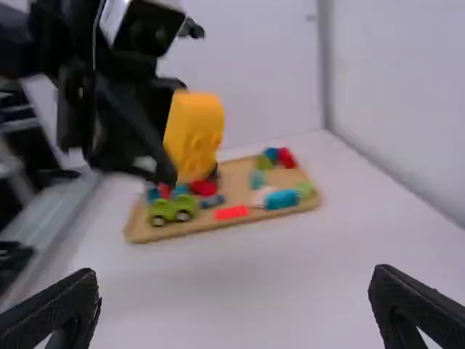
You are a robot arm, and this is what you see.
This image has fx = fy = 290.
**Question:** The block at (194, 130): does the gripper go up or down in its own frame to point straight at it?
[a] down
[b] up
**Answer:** b

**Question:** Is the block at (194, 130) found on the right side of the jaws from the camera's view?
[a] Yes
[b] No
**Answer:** b

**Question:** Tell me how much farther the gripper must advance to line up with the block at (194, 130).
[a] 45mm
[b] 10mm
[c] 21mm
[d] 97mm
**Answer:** d

